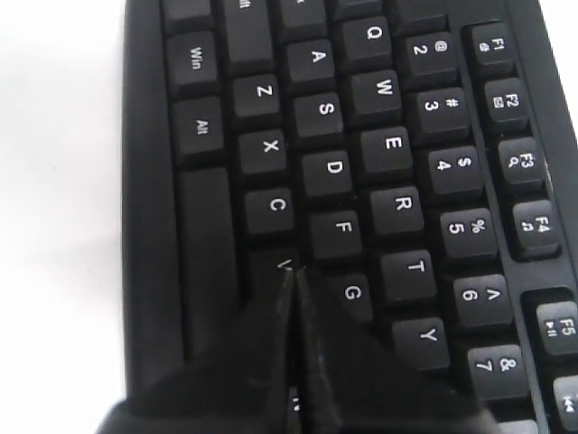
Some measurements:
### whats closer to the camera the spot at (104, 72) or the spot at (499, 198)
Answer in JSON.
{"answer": "spot at (499, 198)"}

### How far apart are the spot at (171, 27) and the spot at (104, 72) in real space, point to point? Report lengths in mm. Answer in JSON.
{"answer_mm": 34}

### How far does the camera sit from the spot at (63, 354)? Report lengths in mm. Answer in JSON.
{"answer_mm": 149}

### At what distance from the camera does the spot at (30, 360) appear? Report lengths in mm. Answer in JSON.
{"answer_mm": 150}

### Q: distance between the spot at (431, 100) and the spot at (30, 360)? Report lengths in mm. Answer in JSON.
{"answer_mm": 155}

